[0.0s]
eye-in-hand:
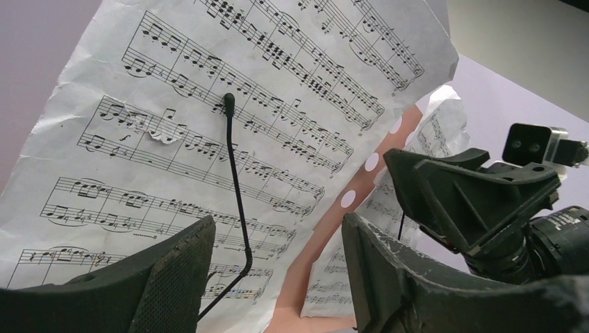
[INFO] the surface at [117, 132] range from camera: 14 cm
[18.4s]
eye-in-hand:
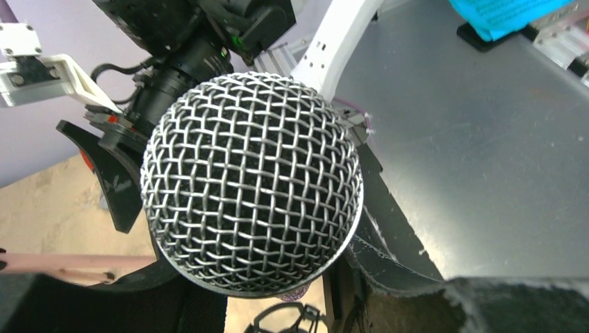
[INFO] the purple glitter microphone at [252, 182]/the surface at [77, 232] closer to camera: The purple glitter microphone at [252, 182]
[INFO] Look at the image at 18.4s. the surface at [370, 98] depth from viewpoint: 59 cm
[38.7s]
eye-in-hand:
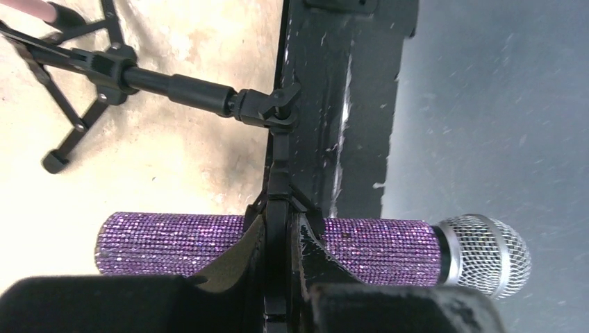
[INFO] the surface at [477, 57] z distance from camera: 30 cm
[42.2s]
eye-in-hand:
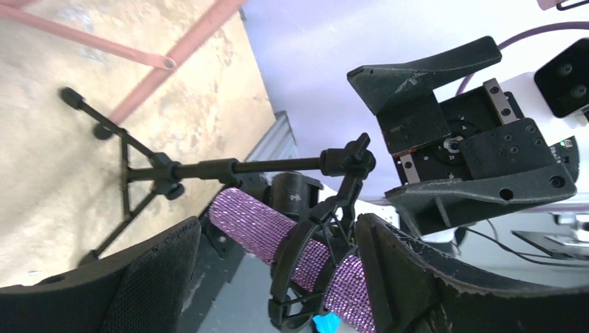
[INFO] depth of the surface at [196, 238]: 14 cm
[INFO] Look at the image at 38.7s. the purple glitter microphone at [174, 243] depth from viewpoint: 14 cm
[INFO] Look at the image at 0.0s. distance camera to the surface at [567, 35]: 179 cm
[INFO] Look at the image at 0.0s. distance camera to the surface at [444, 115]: 32 cm
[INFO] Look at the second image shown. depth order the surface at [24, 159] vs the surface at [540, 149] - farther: The surface at [24, 159]
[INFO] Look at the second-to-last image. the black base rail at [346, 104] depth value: 28 cm
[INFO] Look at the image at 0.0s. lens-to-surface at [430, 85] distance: 24 cm
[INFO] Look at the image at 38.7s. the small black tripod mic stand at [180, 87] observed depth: 18 cm
